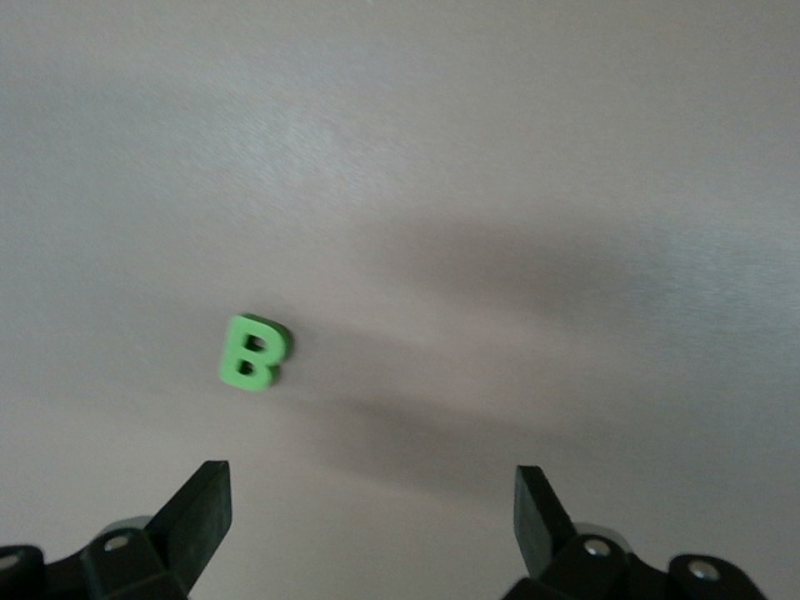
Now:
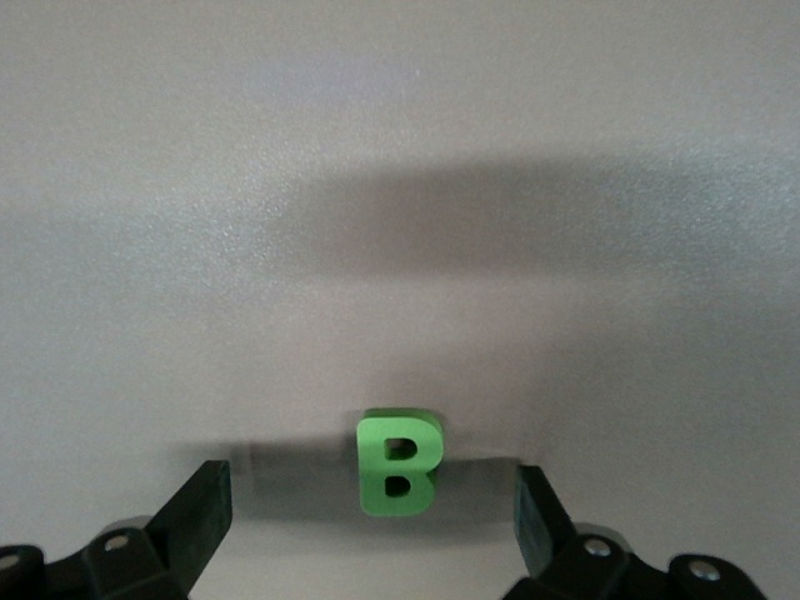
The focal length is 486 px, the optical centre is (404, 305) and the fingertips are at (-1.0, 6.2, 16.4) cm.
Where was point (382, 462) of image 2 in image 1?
[240, 348]
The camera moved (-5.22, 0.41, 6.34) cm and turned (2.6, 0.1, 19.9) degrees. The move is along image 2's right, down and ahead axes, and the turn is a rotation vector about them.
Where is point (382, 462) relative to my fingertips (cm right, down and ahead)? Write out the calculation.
In image 1: (240, 348)
Lens distortion: small
Without the rotation = (240, 348) rotated by (-2.6, -0.1, -19.9) degrees = (266, 424)
Disparity in x = 266 - 382 = -116 px
Pixels from centre = 266 - 404 = -138 px
Depth = (focal length * move right - pixels from centre * move ahead) / disparity = (486 * (-5.22) - (-138) * 6.34) / (-116) = (-2536.92 - (-874.92)) / (-116) = -1662 / (-116) = 14.3 cm
Right of the camera = (x - centre x) * depth / focal length = (382 - 404) * 14.3 / 486 = -0.6 cm
Down from the camera = (y - centre y) * depth / focal length = (462 - 305) * 14.3 / 486 = 4.6 cm
From the fingertips = (right, down, depth) - fingertips = (-0.6, 4.6, 14.3) - (-1.0, 6.2, 16.4) = (0.4, -1.6, -2.1) cm
Between the fingers? maybe
